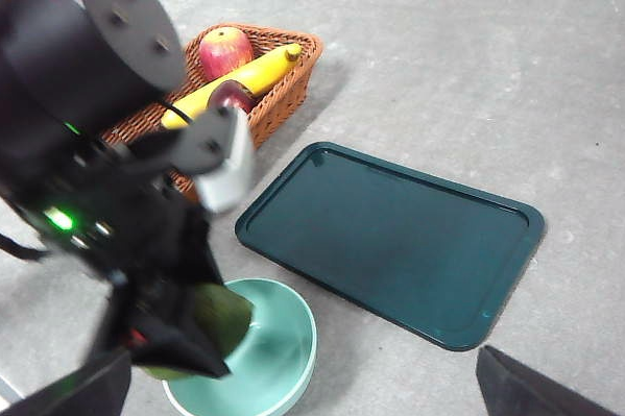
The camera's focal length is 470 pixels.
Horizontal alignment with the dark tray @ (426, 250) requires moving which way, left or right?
Right.
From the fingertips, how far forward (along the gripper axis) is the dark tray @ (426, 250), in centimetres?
About 29.6 centimetres.
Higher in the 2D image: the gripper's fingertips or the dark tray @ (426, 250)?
The dark tray @ (426, 250).
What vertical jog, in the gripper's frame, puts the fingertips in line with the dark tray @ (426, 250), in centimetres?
Down 8.5 centimetres.
